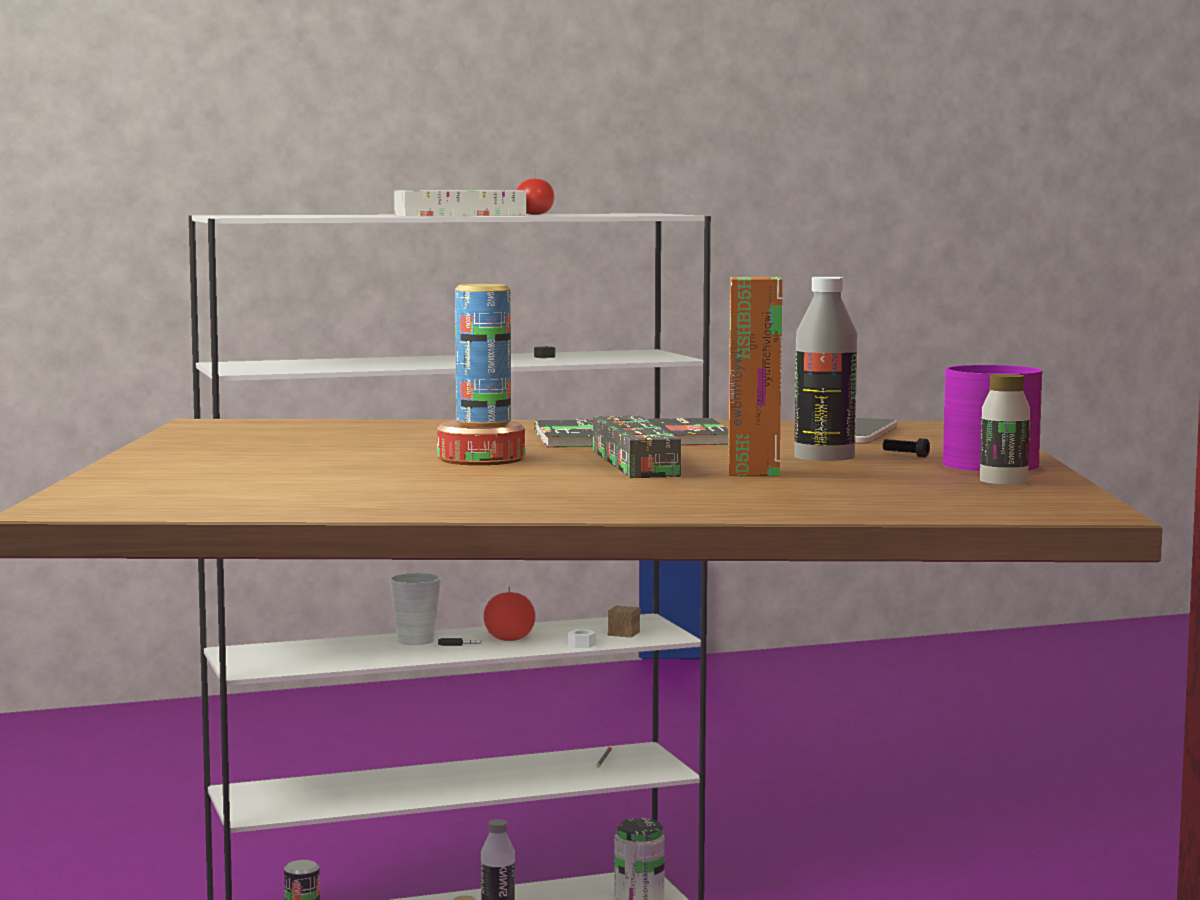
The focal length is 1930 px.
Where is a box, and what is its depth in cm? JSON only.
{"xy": [637, 446], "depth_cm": 175.5}
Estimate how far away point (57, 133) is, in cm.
418.0
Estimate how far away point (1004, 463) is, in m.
1.73
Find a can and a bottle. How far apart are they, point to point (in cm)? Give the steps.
Can: at (483, 354), depth ≈ 183.2 cm
Bottle: at (826, 377), depth ≈ 185.9 cm
Gap across the image ≈ 32.9 cm
Depth gap = 185.9 - 183.2 = 2.7 cm
Total distance = √(gap across the image² + depth gap²) = √(32.9² + 2.7²) = 33.0 cm
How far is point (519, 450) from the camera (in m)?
1.85
